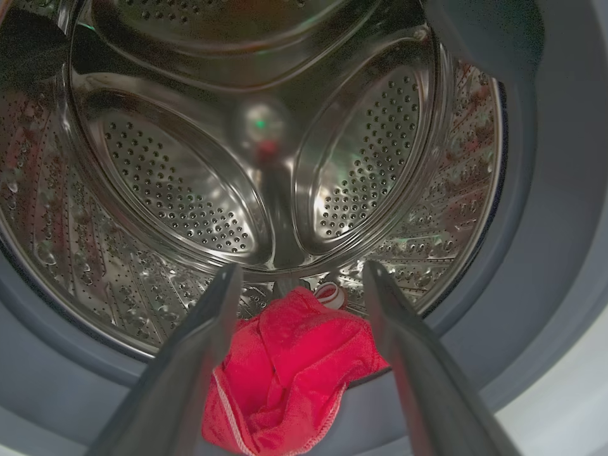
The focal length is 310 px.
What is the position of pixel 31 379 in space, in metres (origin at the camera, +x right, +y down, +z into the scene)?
(-0.164, 0.092, 0.174)

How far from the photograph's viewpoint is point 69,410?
6.93 inches

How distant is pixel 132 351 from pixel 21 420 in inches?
3.15

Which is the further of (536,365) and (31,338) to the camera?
(31,338)

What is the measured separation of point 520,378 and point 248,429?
0.153 meters

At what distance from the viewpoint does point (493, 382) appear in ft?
0.485

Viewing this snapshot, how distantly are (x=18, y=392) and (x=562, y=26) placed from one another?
29.6cm

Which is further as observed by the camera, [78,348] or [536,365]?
[78,348]

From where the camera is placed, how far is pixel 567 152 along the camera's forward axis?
113mm

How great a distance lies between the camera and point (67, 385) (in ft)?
0.613

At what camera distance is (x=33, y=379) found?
0.571 feet

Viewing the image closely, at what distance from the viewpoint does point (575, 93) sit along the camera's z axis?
0.335 feet

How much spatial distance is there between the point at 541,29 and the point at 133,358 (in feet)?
0.965

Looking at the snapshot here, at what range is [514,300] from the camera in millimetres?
145

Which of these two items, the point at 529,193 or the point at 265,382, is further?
the point at 265,382

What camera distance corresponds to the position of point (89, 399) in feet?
0.619

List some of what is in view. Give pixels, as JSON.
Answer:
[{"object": "grey rubber ring", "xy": [563, 211]}, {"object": "garment", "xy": [291, 354]}]

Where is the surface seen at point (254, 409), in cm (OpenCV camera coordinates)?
(-3.3, 12.1, 19.6)
